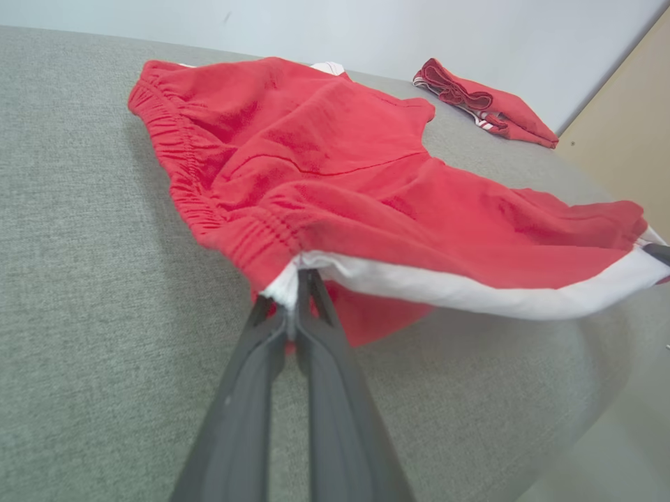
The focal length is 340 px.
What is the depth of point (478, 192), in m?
0.28
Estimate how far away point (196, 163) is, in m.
0.18
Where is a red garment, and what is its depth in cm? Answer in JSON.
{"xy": [498, 109], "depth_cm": 44.4}
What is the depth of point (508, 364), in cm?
20.4
